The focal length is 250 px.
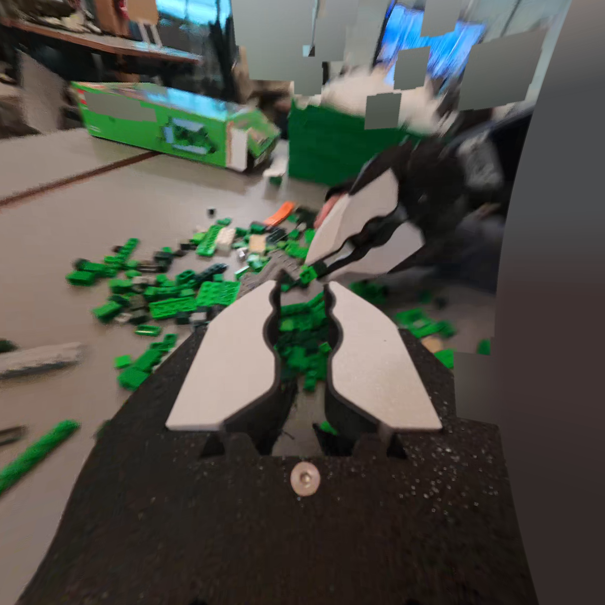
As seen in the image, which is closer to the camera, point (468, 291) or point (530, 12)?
point (468, 291)

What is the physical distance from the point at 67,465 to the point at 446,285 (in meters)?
0.371

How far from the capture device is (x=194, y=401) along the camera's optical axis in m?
0.068

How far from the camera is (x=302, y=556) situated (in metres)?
0.041

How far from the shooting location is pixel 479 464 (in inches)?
2.20

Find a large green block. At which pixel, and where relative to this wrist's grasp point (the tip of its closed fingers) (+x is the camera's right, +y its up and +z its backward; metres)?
(327, 144), offset (0.046, 0.280, -0.319)

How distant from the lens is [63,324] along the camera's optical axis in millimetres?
188

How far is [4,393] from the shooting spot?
0.149m

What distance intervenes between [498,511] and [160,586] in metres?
0.060

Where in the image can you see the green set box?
[170, 131]

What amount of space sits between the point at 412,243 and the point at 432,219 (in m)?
0.026

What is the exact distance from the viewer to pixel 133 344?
18.6cm

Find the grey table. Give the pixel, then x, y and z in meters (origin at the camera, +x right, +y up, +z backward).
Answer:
(98, 212), at (-0.241, 0.106, -0.300)

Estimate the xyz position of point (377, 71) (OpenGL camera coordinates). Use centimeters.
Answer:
(13.3, 40.8, -44.9)

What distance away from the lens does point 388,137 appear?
44.0cm

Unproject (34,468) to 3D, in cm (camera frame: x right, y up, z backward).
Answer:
(-13.5, -8.4, -12.8)

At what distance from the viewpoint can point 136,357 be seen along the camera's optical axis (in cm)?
18.0

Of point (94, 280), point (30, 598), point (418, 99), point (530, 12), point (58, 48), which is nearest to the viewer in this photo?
point (30, 598)

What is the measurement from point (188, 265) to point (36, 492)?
189mm

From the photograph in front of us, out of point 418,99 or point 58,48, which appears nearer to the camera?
point 418,99
